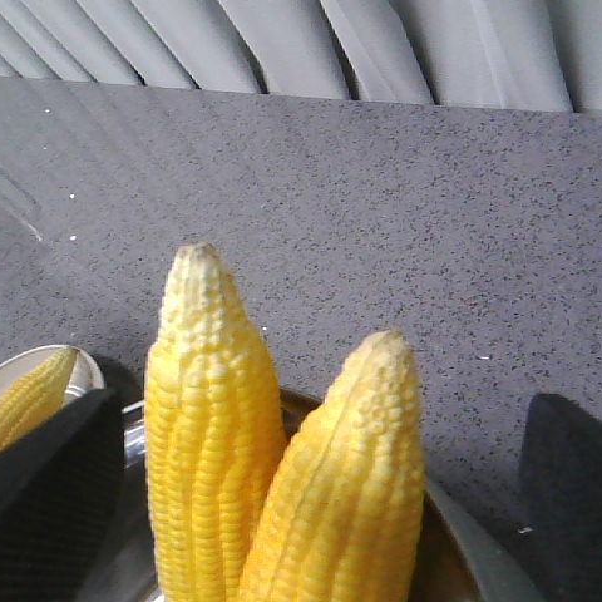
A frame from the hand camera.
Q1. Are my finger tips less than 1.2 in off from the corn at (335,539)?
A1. No

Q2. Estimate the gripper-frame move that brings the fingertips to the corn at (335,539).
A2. Right 0.1 in, down 1.7 in, forward 0.8 in

